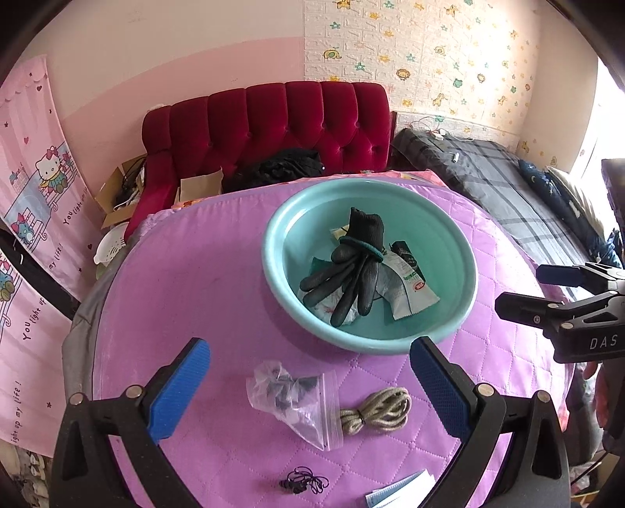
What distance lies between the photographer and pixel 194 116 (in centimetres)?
84.0

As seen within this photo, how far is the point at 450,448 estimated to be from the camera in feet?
0.656

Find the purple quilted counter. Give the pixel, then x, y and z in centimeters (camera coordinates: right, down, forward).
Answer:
[203,281], at (-16.2, 1.8, 34.8)

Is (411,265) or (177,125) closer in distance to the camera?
(411,265)

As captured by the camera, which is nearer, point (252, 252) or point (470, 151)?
point (252, 252)

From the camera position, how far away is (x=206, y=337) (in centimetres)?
29.6

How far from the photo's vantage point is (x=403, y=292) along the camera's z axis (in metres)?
0.295

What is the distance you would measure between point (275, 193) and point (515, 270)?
52.0 cm

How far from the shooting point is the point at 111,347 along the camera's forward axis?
10.44 inches

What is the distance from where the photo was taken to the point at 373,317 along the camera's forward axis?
0.313 metres

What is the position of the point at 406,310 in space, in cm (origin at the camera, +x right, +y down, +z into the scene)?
(12.6, 5.1, 28.8)

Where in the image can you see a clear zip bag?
(297, 403)

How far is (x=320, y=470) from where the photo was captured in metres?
0.202

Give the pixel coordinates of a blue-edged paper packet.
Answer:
(402, 494)

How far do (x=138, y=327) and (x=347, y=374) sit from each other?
311 millimetres

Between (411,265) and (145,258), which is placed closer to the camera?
(411,265)

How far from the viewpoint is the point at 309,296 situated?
0.857ft

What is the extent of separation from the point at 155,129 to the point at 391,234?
1115 millimetres

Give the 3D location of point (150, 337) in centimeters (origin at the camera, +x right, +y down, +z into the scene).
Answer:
(-22.9, 9.8, 28.6)

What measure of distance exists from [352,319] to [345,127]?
105.5 cm

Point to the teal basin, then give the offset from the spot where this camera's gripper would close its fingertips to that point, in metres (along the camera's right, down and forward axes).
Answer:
(467, 297), offset (0.179, -0.004, 0.096)
